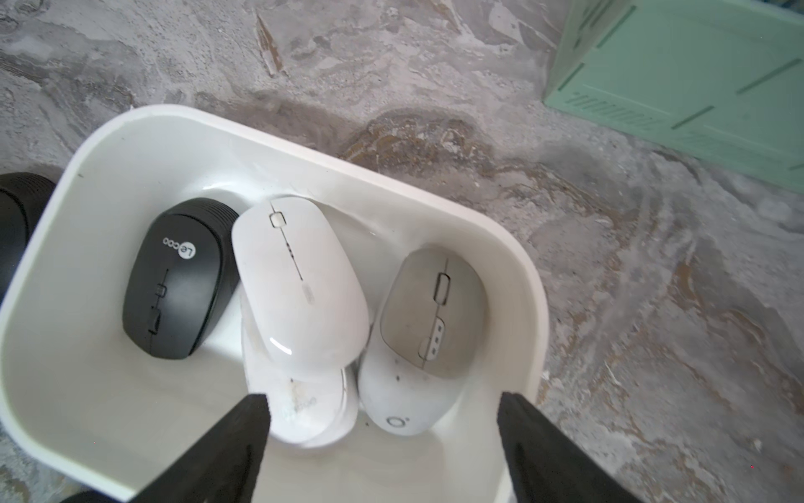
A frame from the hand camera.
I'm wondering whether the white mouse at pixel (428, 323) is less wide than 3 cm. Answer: No
